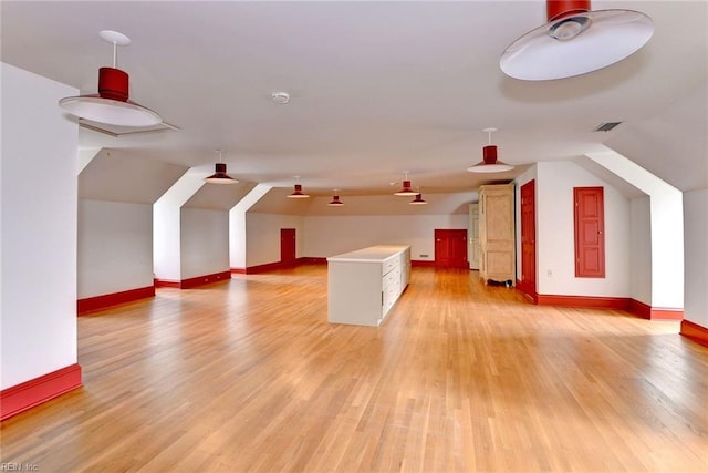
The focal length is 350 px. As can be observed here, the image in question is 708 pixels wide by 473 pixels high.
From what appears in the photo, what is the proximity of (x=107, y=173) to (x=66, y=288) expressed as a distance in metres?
3.20

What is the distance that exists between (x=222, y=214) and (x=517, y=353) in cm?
737

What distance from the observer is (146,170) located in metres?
5.70

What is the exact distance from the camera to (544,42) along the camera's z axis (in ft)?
4.34

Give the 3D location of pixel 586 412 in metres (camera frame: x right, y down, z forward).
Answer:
(1.63, 1.23, 2.43)

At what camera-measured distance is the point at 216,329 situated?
449 cm

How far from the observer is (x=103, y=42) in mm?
2051

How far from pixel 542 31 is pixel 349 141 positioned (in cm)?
326

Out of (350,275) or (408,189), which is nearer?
(350,275)

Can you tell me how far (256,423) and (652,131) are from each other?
457 cm

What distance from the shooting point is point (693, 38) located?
2016 millimetres

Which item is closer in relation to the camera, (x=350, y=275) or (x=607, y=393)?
(x=607, y=393)

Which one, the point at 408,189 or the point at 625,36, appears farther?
the point at 408,189

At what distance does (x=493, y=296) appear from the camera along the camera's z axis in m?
6.64

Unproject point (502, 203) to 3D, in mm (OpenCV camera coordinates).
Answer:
(3290, -734, 7684)

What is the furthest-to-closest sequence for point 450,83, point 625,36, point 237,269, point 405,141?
point 237,269 → point 405,141 → point 450,83 → point 625,36

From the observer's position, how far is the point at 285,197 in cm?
1032

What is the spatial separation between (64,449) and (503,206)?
776cm

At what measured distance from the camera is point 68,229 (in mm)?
2750

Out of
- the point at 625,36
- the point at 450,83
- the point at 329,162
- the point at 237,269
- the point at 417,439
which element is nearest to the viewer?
the point at 625,36

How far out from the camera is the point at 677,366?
3266 millimetres

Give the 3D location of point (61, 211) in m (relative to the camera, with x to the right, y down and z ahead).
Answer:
(-2.27, -0.20, 2.69)

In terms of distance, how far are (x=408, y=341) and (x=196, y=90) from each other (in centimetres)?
327
